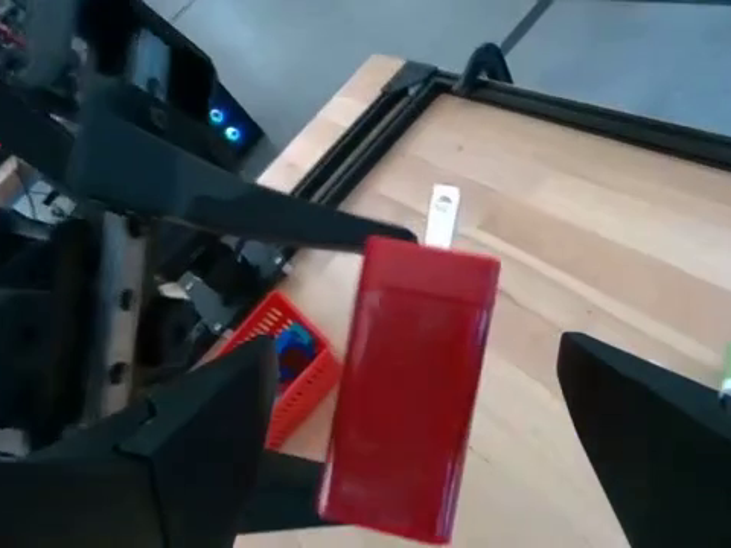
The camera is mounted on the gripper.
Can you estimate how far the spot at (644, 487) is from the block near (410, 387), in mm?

Roughly 41 millimeters

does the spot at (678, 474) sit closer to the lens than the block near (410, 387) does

Yep

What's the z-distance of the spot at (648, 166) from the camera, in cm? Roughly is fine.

Roughly 45 centimeters

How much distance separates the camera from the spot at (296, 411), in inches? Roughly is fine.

Roughly 19 inches

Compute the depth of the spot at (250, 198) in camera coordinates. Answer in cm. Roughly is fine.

Roughly 12 centimeters

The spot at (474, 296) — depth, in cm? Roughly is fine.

Roughly 9 centimeters

